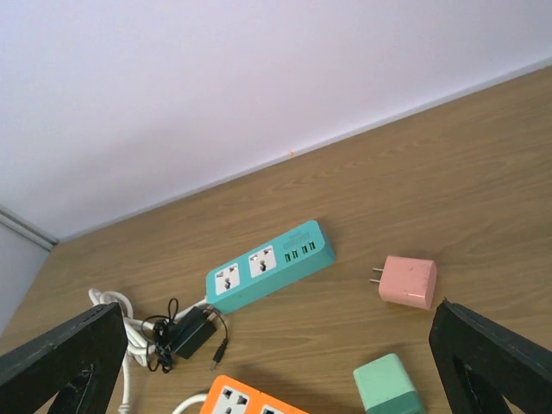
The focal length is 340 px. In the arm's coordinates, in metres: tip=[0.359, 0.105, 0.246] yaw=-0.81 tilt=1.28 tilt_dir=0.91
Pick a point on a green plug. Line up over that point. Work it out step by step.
Green plug: pixel (388, 389)
Where the gripper would land: below the image
Error right in the image ≈ -0.015 m
Error up in the image ≈ 0.039 m
Image right, in the arm's axes = (cos(yaw), sin(yaw)) = (cos(-0.81), sin(-0.81)) = (0.689, -0.724)
Image up, in the arm's axes = (-sin(yaw), cos(yaw)) = (0.724, 0.689)
Move = error right × image right + error up × image up = -0.015 × (0.689, -0.724) + 0.039 × (0.724, 0.689) = (0.018, 0.038) m
Goal = tip + move = (0.359, 0.105) + (0.018, 0.038) = (0.377, 0.143) m
Distance to move = √(0.018² + 0.038²) = 0.042 m
Lined up already (within 0.02 m)? 0.042 ≥ 0.02, so no
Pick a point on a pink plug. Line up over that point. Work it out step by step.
Pink plug: pixel (407, 281)
Where the gripper would land: below the image
Error right in the image ≈ 0.023 m
Error up in the image ≈ 0.123 m
Image right, in the arm's axes = (cos(yaw), sin(yaw)) = (cos(-0.81), sin(-0.81)) = (0.689, -0.724)
Image up, in the arm's axes = (-sin(yaw), cos(yaw)) = (0.724, 0.689)
Move = error right × image right + error up × image up = 0.023 × (0.689, -0.724) + 0.123 × (0.724, 0.689) = (0.105, 0.068) m
Goal = tip + move = (0.359, 0.105) + (0.105, 0.068) = (0.464, 0.173) m
Distance to move = √(0.105² + 0.068²) = 0.125 m
Lined up already (within 0.02 m)? 0.125 ≥ 0.02, so no
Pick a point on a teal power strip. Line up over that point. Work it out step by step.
Teal power strip: pixel (269, 266)
Where the gripper would land: below the image
Error right in the image ≈ -0.116 m
Error up in the image ≈ 0.184 m
Image right, in the arm's axes = (cos(yaw), sin(yaw)) = (cos(-0.81), sin(-0.81)) = (0.689, -0.724)
Image up, in the arm's axes = (-sin(yaw), cos(yaw)) = (0.724, 0.689)
Move = error right × image right + error up × image up = -0.116 × (0.689, -0.724) + 0.184 × (0.724, 0.689) = (0.053, 0.211) m
Goal = tip + move = (0.359, 0.105) + (0.053, 0.211) = (0.412, 0.316) m
Distance to move = √(0.053² + 0.211²) = 0.218 m
Lined up already (within 0.02 m)? 0.218 ≥ 0.02, so no
